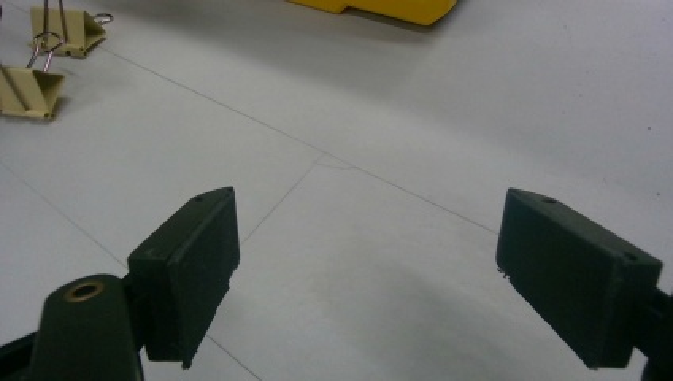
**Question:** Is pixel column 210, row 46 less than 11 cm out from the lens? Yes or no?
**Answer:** no

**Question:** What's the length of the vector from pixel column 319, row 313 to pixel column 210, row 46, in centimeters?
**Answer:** 19.1

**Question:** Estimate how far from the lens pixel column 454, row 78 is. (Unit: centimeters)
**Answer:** 20.0

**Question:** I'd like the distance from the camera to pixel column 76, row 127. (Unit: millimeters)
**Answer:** 186

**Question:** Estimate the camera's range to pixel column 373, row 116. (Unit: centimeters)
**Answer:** 18.2

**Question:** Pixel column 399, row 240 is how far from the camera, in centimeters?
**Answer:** 13.9

